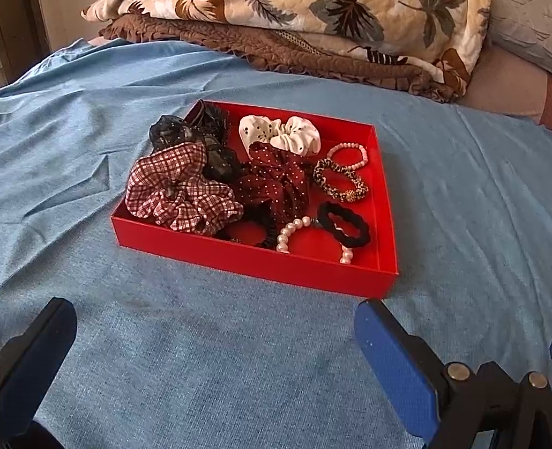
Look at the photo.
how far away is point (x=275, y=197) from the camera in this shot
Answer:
29.6 centimetres
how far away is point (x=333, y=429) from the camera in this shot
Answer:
18.6 centimetres
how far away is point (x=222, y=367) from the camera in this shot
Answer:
20.9 centimetres
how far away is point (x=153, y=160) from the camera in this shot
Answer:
24.6 centimetres
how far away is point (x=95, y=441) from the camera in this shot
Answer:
16.0 centimetres
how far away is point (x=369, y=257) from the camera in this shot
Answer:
29.3 centimetres
